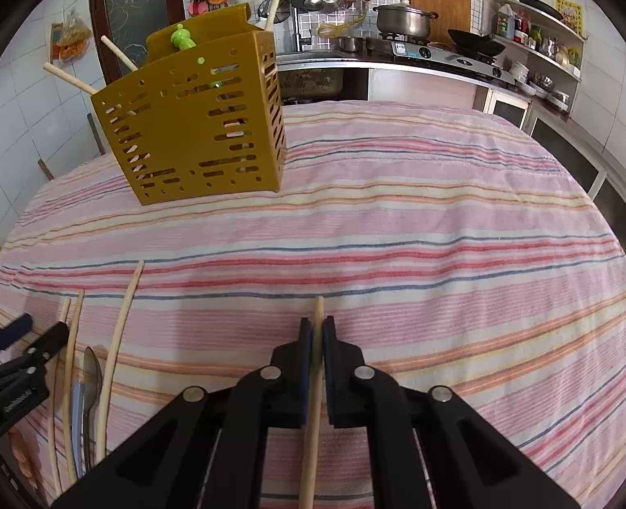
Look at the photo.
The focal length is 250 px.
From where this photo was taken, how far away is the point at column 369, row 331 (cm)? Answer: 12.1 cm.
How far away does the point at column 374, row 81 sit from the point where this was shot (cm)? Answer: 75.0 cm.
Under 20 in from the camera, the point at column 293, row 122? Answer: Yes.
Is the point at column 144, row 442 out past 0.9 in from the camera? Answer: Yes.
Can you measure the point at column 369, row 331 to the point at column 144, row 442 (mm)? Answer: 109 mm.
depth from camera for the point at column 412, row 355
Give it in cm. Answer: 11.1 cm.
